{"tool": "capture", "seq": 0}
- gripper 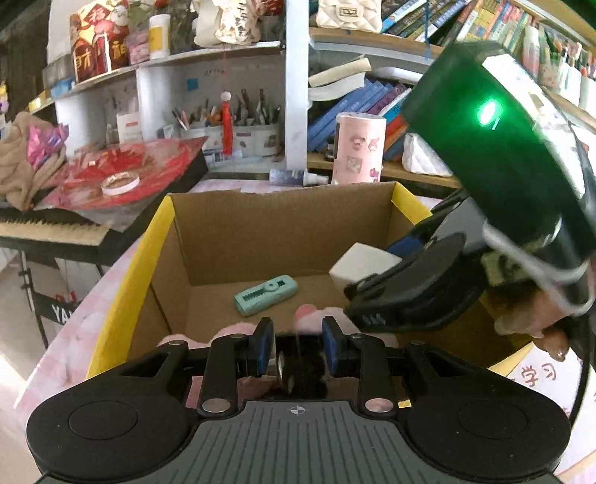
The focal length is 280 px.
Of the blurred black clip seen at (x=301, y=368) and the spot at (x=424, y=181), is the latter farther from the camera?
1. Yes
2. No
1. Yes
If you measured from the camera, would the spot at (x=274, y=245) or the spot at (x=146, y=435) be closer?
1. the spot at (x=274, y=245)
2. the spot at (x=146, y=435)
2. the spot at (x=146, y=435)
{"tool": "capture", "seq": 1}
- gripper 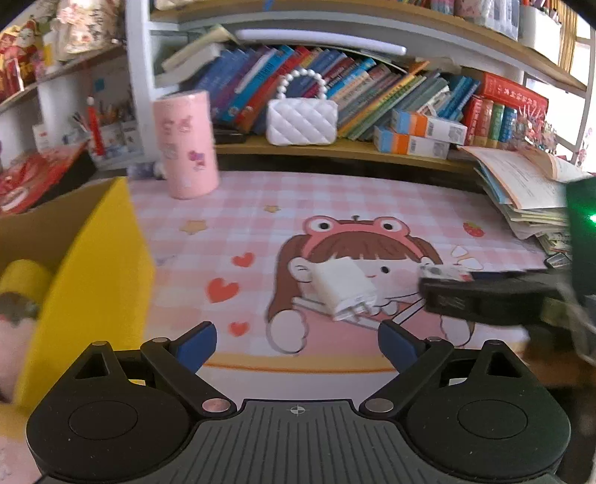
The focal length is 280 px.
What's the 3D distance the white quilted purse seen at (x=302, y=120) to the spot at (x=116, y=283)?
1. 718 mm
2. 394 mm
2. 394 mm
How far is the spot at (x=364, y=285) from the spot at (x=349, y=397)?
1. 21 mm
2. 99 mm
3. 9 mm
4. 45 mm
2. 99 mm
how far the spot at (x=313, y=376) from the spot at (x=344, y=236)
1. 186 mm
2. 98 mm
1. 186 mm
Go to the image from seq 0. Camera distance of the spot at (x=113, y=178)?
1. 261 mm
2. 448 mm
2. 448 mm
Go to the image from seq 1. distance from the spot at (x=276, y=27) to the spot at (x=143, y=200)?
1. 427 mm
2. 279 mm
1. 427 mm
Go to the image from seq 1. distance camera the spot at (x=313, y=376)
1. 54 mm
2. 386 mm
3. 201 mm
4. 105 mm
3. 201 mm
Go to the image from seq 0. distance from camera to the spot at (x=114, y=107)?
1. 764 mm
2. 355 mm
1. 764 mm
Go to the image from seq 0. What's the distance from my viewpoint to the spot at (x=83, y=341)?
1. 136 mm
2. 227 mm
2. 227 mm
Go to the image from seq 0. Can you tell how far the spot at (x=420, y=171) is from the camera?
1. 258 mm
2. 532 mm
2. 532 mm
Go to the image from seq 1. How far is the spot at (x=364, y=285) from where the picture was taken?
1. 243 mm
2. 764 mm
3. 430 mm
1. 243 mm
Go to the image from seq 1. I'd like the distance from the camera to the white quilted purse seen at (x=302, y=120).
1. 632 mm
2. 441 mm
2. 441 mm
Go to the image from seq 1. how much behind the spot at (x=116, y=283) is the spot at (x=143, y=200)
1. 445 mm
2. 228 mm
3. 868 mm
2. 228 mm
